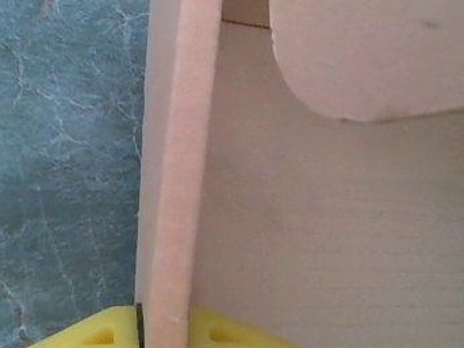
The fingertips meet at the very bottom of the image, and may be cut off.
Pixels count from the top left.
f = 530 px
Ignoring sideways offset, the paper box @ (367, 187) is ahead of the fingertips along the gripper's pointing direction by 1.6 inches.
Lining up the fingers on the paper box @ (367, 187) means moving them 1.9 inches to the right and 0.2 inches up.
